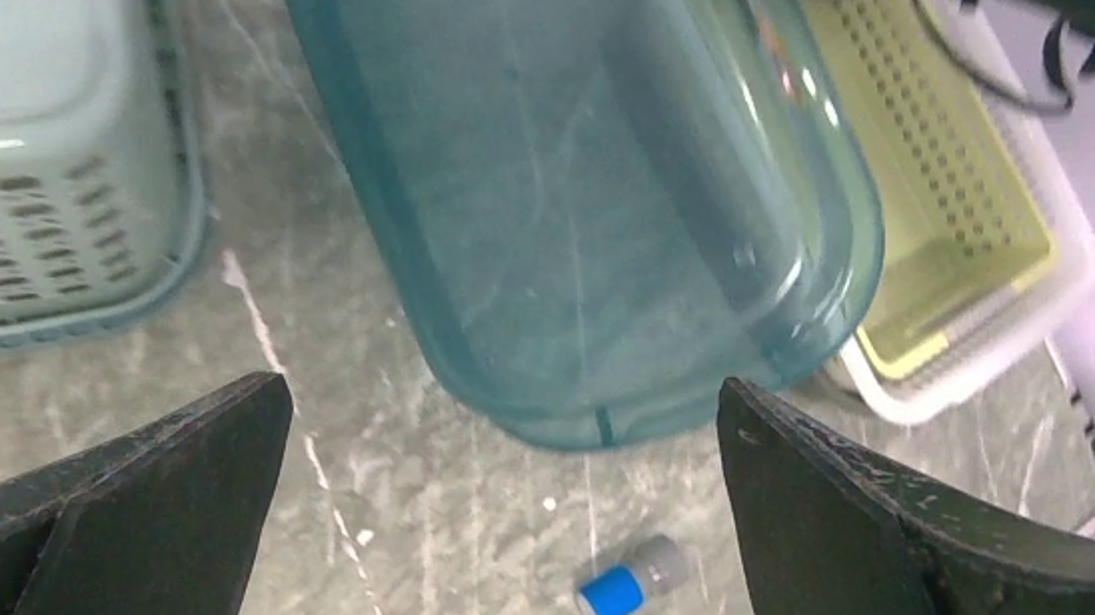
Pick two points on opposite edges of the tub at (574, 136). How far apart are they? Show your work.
True size ≈ 25.9 cm
Opposite edges: (357, 191), (798, 7)
Size in pixels = √((798 - 357)² + (191 - 7)²) = 478 px
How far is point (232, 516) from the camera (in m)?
0.117
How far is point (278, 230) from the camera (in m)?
0.450
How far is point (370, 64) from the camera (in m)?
0.494
